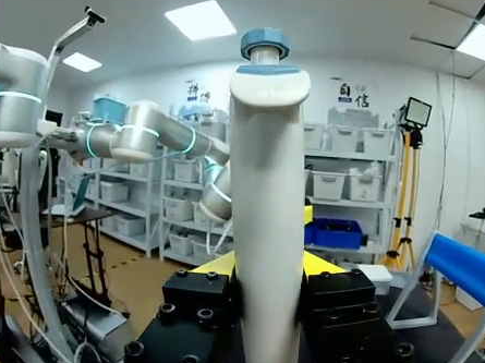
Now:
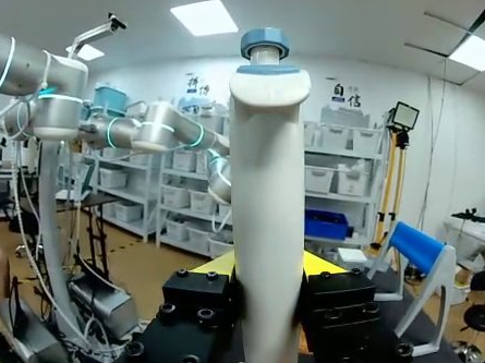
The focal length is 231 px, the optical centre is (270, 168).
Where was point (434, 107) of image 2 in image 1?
[444, 103]
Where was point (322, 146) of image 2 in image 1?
[330, 150]
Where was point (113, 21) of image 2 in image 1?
[90, 14]
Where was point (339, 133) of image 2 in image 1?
[348, 135]
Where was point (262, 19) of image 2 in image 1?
[261, 19]
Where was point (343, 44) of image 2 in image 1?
[347, 41]
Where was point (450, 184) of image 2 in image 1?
[465, 183]
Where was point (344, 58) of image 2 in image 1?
[349, 57]
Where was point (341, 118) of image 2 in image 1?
[349, 119]
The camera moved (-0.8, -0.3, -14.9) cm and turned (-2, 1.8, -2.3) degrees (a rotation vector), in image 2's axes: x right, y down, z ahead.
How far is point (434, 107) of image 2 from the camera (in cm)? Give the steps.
In image 1: (444, 103)
Lens distortion: too large to triangulate
Depth by eye ≈ 238.7 cm
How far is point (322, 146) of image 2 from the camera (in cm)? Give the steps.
In image 1: (330, 150)
Lens distortion: small
With the camera's turn undone = (330, 150) rotated by (2, -1.8, 2.3) degrees = (323, 144)
Parallax in y = 144 - 146 = -2 px, too small to triangulate
Depth by eye ≈ 218.0 cm
